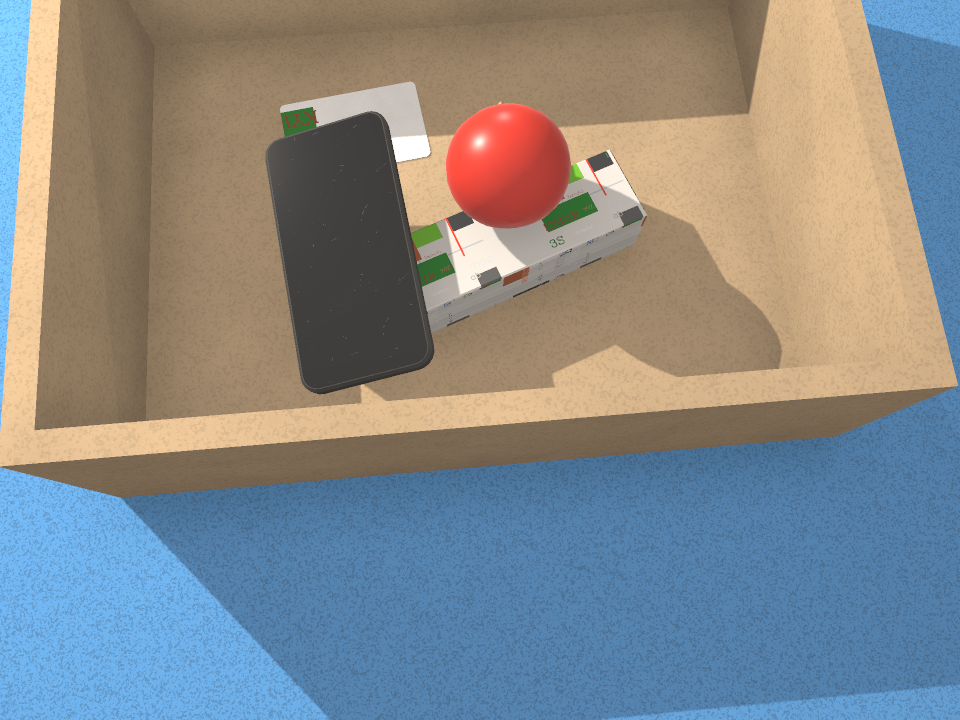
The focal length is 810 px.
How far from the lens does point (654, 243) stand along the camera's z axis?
19.15 inches

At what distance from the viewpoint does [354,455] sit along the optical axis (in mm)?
379

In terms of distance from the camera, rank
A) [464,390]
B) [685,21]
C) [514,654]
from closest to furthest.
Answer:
[514,654] < [464,390] < [685,21]

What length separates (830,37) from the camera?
400 mm

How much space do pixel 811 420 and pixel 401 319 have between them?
20.8 centimetres

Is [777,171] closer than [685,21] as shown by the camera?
Yes

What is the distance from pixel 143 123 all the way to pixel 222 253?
3.69 inches

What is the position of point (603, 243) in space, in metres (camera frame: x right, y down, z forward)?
(0.070, -0.066, 0.457)

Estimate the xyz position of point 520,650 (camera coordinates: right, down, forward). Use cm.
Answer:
(2.1, 15.3, 42.7)

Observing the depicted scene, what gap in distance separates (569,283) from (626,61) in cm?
15.7

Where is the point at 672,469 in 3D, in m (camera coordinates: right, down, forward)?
(0.107, 0.061, 0.453)

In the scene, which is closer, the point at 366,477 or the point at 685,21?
the point at 366,477

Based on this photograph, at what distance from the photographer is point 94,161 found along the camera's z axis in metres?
0.41

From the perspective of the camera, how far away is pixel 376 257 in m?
0.42

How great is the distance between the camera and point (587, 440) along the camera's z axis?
0.40 m

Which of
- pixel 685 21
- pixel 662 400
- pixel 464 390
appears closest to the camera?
pixel 662 400

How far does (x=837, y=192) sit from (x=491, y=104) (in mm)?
215

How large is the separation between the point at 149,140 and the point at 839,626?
1.590 feet

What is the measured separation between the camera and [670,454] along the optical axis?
45.5 centimetres

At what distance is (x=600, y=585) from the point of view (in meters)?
0.44

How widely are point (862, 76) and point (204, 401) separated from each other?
0.38 metres

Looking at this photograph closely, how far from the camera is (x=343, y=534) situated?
442 millimetres
